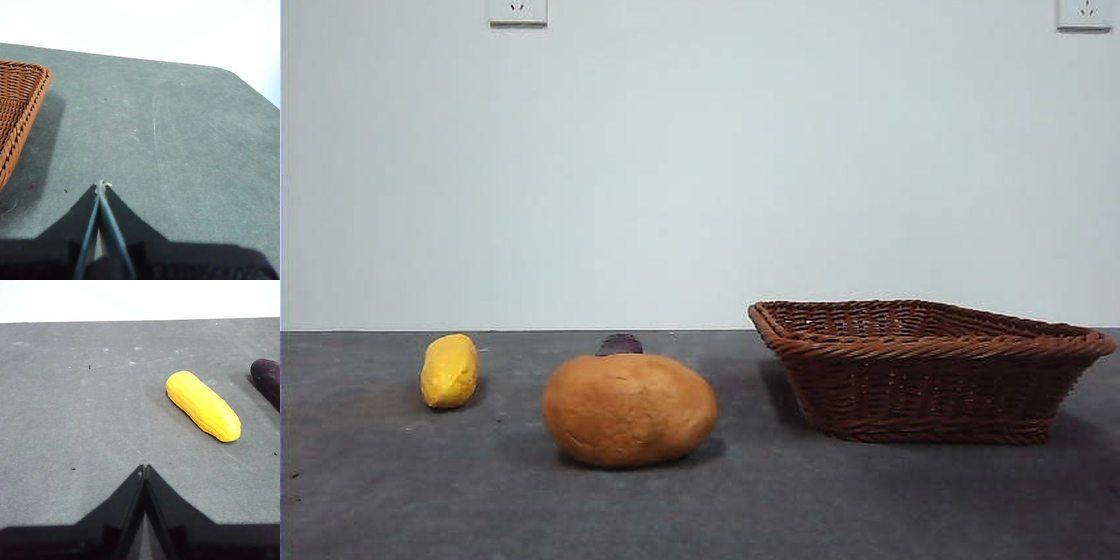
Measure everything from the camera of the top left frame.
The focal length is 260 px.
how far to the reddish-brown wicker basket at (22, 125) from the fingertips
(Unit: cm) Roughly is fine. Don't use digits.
Sixteen centimetres

